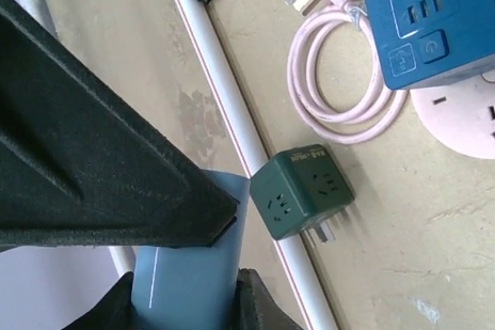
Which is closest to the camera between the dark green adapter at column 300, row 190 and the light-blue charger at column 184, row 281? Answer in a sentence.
Looking at the dark green adapter at column 300, row 190 and the light-blue charger at column 184, row 281, what sits nearer the lens is the light-blue charger.
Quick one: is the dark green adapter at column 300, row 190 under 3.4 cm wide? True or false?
false
